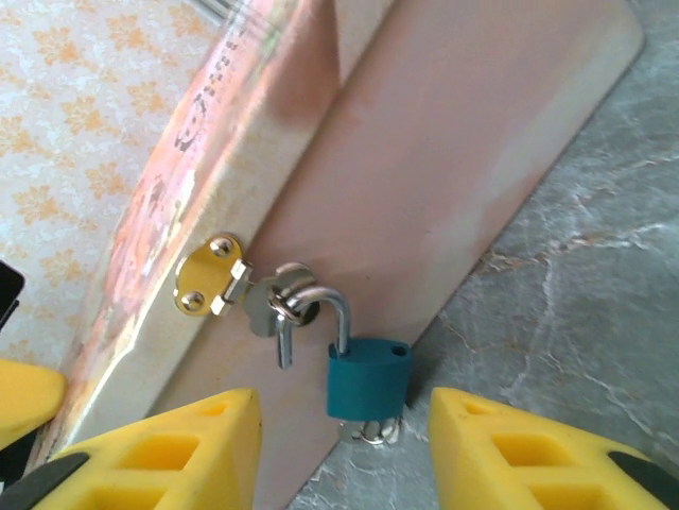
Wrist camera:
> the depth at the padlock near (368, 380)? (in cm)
12 cm
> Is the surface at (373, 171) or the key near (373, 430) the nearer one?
the surface at (373, 171)
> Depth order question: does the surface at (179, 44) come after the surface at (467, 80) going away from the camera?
yes
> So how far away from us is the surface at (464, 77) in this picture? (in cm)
10 cm
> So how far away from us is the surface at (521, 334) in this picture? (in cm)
11 cm
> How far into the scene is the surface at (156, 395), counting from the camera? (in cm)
11 cm
